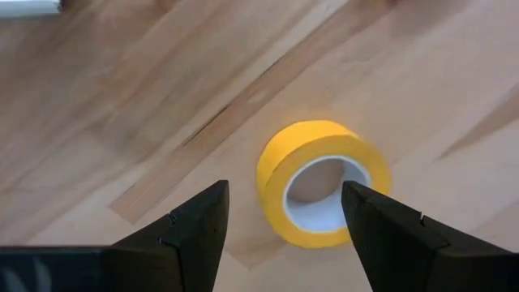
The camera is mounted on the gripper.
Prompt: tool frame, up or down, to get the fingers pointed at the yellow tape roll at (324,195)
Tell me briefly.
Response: You'd move down.

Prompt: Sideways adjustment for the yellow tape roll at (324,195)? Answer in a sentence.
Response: The off-center distance of the yellow tape roll at (324,195) from the gripper centerline is 2.6 cm right.

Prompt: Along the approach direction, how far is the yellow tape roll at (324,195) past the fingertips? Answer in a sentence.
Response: For the fingertips to be even with the yellow tape roll at (324,195), the arm must advance 3.7 cm.

